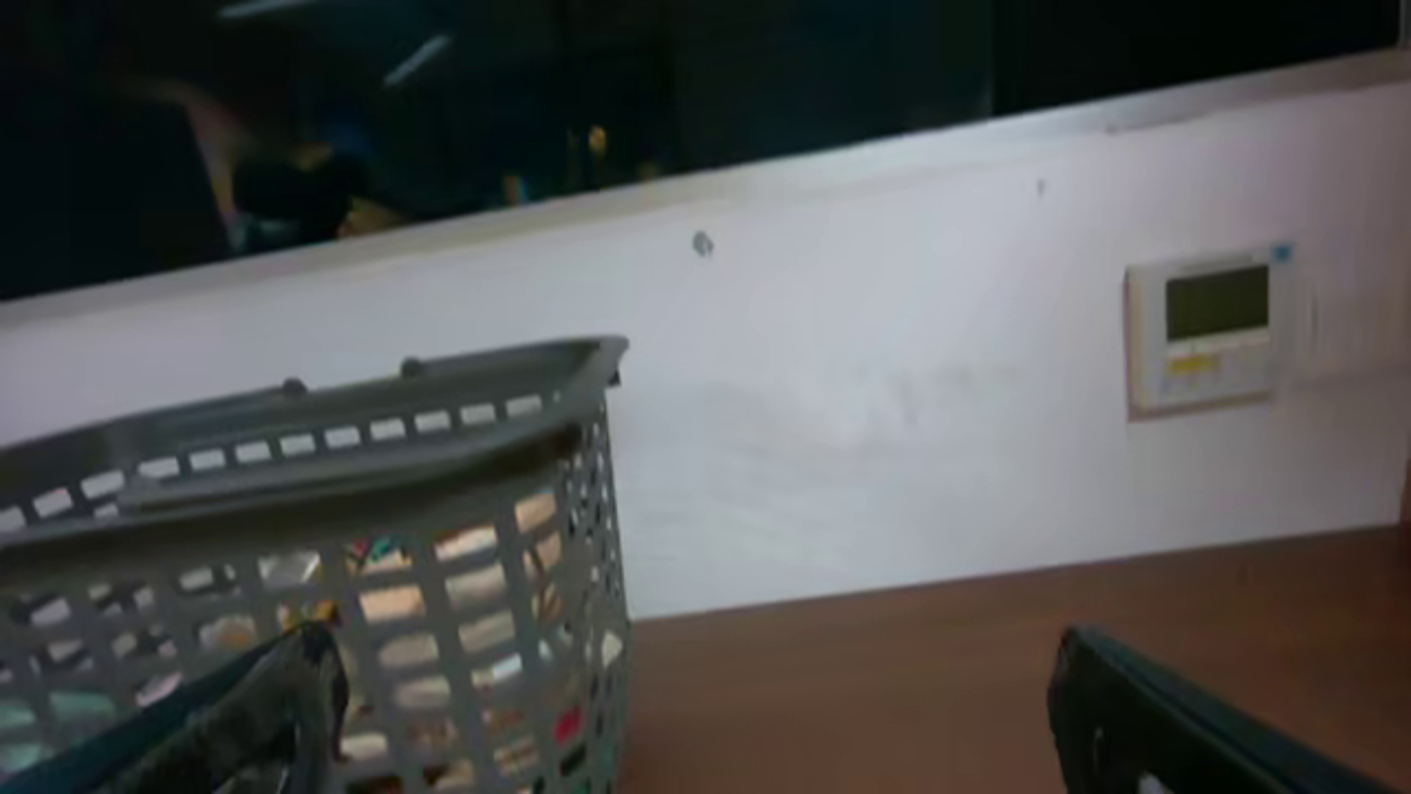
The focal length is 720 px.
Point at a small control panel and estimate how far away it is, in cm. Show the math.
Location: (1207, 327)
Edges: (1127, 341), (1291, 319)
Size in pixels = √((1291 - 1127)² + (341 - 319)²) = 165 px
True size ≈ 12.8 cm
Distance from the camera = focal length × true size / size in pixels = 720 × 12.8 / 165 = 55.9 cm
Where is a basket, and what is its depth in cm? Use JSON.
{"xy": [331, 572], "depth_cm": 28.6}
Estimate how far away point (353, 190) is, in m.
0.640
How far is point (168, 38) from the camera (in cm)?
61.9
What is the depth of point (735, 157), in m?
0.615
